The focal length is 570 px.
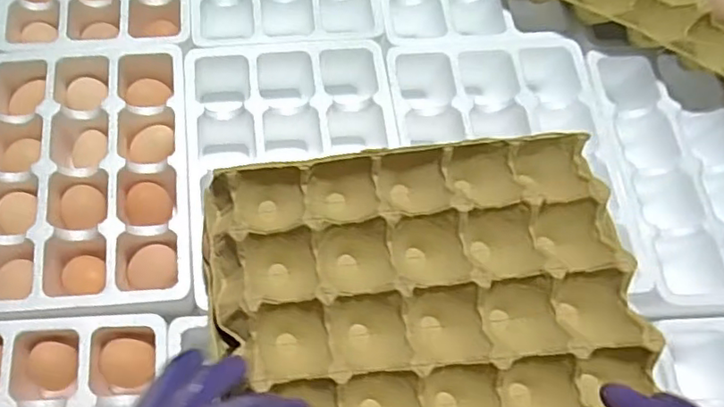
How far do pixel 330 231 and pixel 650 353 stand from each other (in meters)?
0.208

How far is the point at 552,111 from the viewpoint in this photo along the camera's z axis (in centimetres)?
56.5

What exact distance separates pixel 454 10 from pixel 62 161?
1.332ft

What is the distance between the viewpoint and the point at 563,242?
45.3 centimetres

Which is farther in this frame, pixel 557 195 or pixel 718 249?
pixel 718 249

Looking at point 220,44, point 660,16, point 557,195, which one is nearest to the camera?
point 557,195

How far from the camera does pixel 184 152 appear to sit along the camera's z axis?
1.546 ft

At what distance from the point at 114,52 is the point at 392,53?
25.9 centimetres

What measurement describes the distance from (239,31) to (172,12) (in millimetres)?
71

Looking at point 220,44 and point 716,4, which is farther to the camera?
point 716,4

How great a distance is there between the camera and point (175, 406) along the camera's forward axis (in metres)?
0.289

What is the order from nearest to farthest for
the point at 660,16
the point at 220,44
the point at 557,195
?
the point at 557,195 < the point at 220,44 < the point at 660,16

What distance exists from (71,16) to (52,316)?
0.296 meters

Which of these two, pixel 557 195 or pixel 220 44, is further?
pixel 220 44

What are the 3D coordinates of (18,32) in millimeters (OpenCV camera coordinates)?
(-346, -173, 512)

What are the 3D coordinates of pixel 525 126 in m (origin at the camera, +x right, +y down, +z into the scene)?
(0.137, -0.069, 0.552)

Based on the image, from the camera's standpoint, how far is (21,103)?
1.645 ft

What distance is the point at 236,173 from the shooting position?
38.6 centimetres

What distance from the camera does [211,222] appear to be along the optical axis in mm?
410

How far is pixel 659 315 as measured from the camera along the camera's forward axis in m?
0.518

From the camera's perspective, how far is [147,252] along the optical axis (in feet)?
1.545

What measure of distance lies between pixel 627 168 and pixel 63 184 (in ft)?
1.617

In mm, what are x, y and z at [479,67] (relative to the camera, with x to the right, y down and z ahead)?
(101, -127, 565)
